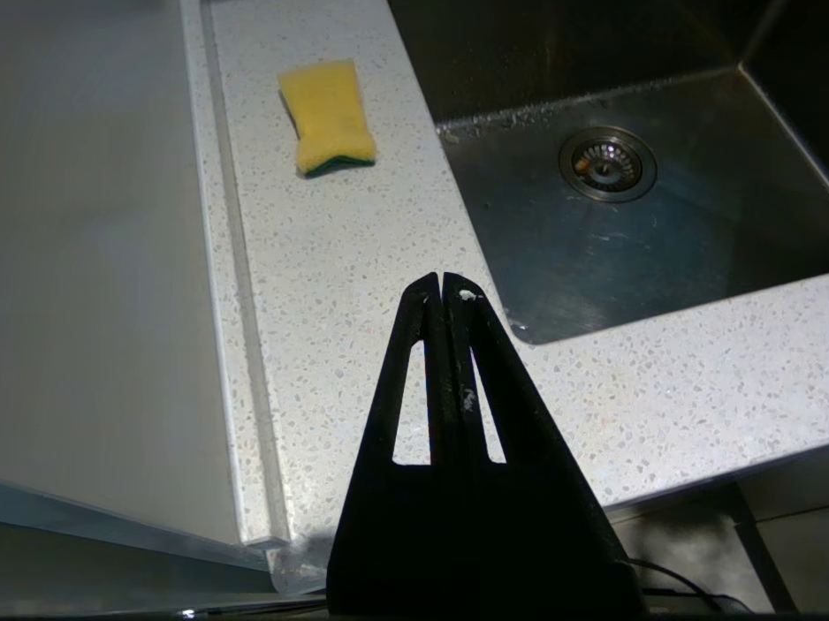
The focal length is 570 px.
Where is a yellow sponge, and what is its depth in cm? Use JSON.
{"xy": [325, 113], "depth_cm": 41.6}
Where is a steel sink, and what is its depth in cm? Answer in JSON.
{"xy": [624, 232], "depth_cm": 65.1}
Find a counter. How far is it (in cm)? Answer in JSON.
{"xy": [325, 249], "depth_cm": 38.1}
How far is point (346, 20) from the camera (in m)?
0.507
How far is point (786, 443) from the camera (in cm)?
32.2
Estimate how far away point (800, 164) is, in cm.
68.3
